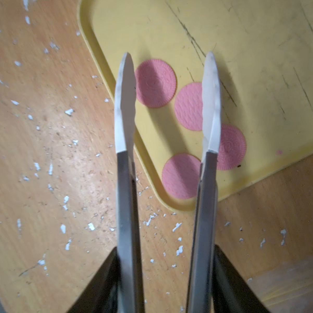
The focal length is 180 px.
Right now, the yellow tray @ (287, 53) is 8.1 in from the gripper tips.
